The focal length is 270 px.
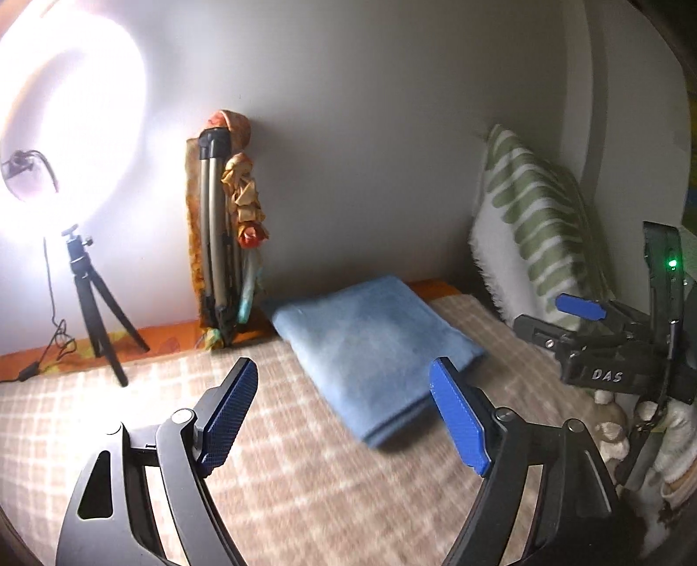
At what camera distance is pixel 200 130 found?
0.24 metres

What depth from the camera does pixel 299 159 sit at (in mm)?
321

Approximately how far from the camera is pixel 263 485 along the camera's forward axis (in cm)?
17.4

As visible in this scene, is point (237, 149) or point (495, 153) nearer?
point (237, 149)

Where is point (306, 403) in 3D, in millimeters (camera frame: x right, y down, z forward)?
(-45, 128, 266)

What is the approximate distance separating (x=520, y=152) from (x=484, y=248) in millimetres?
213

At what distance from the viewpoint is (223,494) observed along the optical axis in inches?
6.19

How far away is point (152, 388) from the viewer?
24.1cm

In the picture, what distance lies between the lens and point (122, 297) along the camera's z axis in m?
0.28

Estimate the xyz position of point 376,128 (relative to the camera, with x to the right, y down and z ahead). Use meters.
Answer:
(0.041, -0.222, 0.343)

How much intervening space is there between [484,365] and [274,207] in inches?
14.49

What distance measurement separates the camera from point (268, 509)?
0.509ft

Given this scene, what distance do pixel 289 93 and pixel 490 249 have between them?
0.45 metres

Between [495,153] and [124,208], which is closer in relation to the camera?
[124,208]

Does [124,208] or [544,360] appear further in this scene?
[544,360]

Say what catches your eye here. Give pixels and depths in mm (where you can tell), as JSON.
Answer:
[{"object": "small black tripod", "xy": [88, 305]}, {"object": "ring light", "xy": [72, 106]}, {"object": "folded tripod", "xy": [217, 225], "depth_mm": 264}, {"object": "checked beige bedspread", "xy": [283, 479], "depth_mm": 183}]

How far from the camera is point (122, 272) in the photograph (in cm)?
26.9

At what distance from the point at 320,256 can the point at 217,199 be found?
19.5cm
